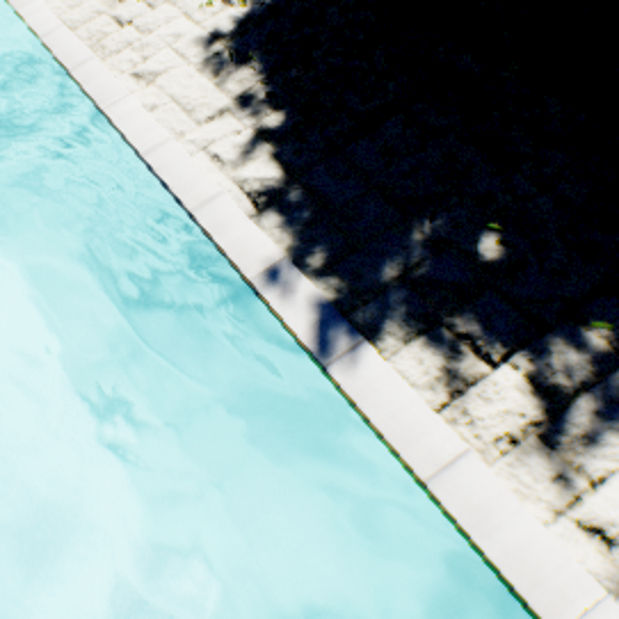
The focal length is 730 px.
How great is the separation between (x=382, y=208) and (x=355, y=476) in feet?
7.50

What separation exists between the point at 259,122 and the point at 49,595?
175 inches

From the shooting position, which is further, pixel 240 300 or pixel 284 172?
pixel 240 300

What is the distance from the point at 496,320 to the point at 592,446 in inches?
32.8

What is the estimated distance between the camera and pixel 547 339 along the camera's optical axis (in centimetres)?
467

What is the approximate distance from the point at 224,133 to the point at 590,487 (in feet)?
11.6

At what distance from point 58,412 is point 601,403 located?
521 centimetres

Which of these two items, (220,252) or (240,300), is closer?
(220,252)

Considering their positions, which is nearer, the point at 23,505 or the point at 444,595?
the point at 444,595

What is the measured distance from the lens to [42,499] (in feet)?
23.1

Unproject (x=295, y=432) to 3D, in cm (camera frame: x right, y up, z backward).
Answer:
(-18, -107, -707)

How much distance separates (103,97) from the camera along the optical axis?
6.42m

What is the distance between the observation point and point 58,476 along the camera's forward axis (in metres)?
7.16

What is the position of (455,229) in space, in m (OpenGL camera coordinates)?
(0.94, 0.57, -5.15)

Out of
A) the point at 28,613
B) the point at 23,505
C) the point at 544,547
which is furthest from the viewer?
the point at 23,505

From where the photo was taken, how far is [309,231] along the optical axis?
17.4ft

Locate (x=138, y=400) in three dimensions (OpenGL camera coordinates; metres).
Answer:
(-1.76, -0.90, -7.50)

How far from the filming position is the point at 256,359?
740 cm

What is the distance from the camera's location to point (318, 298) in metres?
4.95

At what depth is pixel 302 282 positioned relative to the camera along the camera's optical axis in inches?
198

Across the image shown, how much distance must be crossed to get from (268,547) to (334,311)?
102 inches

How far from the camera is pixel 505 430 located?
4412mm

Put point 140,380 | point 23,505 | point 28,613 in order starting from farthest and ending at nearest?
point 140,380 > point 23,505 > point 28,613
